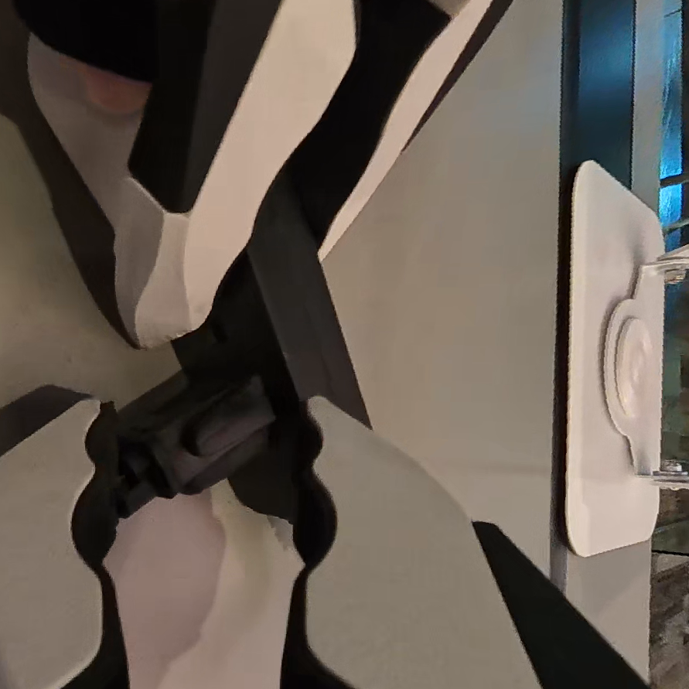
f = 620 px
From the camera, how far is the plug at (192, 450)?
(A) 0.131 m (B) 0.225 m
(A) 0.131 m
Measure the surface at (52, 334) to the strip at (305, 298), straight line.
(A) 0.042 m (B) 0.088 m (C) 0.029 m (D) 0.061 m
(D) 0.061 m
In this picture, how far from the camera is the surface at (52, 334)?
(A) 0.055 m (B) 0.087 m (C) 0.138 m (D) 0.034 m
(C) 0.138 m
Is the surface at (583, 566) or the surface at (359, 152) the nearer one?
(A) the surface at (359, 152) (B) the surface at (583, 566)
(A) the surface at (359, 152)
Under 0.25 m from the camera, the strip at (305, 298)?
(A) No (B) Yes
(B) Yes
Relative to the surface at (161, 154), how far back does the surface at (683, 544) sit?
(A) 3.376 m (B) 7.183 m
(A) 3.376 m
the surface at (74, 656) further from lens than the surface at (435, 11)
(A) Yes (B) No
(B) No
